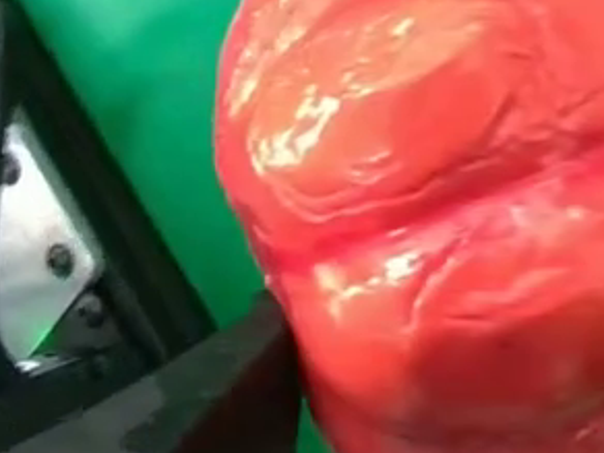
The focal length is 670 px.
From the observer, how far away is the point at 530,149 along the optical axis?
2.71 inches

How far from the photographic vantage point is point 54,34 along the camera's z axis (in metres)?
0.210

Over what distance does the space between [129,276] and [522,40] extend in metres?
0.137

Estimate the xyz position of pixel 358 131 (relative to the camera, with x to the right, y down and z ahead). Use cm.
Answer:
(0.6, -1.0, 7.1)

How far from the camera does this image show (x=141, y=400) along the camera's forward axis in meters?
0.074

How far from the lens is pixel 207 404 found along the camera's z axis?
71 mm

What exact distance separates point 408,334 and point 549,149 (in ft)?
0.082

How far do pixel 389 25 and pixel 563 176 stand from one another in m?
0.025

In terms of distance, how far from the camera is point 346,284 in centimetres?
7.5

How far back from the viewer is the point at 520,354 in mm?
68

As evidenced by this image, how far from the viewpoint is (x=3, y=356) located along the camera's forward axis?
0.153 metres

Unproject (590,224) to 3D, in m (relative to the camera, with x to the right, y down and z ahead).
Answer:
(0.030, 0.000, 0.067)

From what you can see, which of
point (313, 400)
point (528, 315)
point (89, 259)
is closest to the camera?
point (528, 315)

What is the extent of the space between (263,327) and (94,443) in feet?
0.104

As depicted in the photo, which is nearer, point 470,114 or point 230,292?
point 470,114

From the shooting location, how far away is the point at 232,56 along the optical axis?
0.090 m

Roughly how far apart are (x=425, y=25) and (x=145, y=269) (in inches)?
5.21

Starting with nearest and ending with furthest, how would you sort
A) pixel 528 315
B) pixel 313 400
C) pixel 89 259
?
1. pixel 528 315
2. pixel 313 400
3. pixel 89 259

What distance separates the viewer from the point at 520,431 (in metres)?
0.076

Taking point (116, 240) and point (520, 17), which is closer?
point (520, 17)

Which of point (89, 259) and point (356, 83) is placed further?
point (89, 259)

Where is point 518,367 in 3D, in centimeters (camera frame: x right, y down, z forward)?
(2.3, 1.5, 6.9)

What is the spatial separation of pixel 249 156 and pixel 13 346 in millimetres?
144
